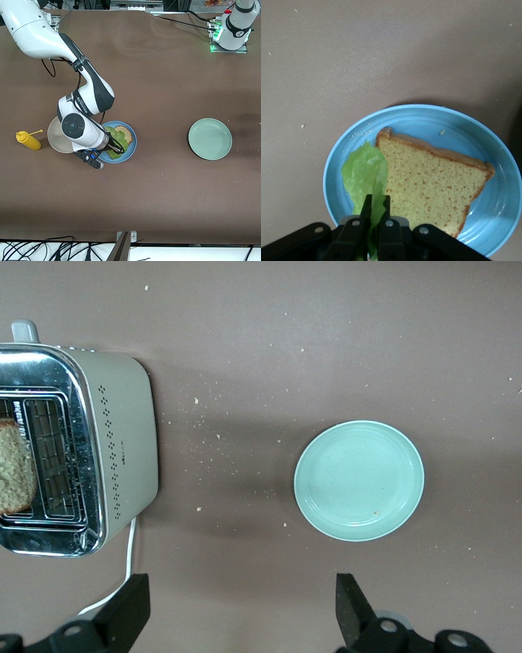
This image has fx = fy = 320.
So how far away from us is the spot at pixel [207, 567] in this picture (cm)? 58.1cm
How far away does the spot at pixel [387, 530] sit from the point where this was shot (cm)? 51.4cm
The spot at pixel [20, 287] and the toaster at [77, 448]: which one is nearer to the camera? the toaster at [77, 448]
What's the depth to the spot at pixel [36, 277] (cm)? 47.2cm
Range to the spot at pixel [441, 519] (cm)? 51.8cm
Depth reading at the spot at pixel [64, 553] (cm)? 38.2cm
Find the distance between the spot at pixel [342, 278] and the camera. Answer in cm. 43.8cm
